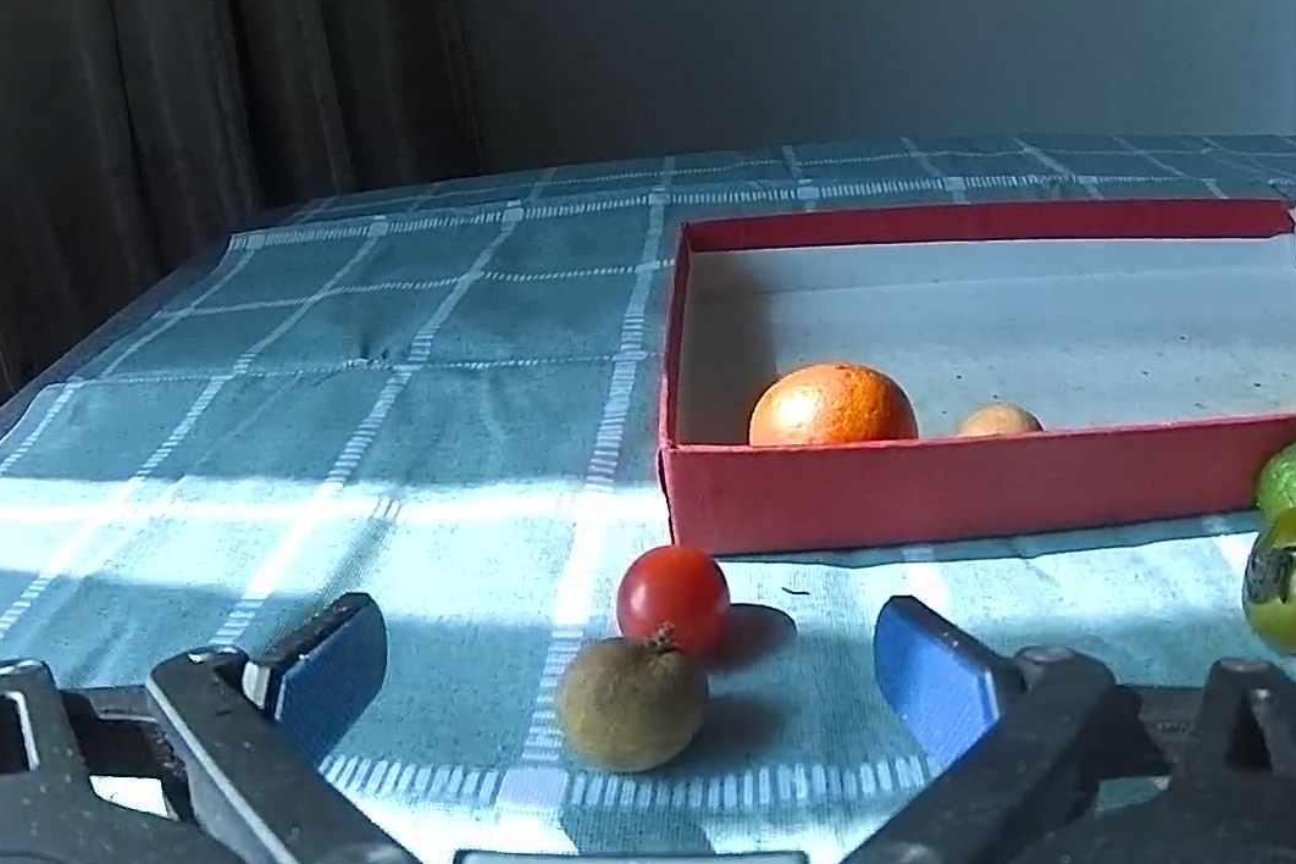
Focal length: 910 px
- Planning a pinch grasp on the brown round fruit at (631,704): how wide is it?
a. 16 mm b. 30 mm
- b
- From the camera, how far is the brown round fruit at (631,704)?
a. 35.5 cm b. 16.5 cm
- b
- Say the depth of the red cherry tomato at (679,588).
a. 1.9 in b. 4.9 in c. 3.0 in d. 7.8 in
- d
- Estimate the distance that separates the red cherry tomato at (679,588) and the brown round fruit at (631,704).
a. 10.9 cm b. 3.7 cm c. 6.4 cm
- b
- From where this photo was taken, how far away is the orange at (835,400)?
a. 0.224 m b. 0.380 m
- a
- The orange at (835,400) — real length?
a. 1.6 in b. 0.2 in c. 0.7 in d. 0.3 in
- a
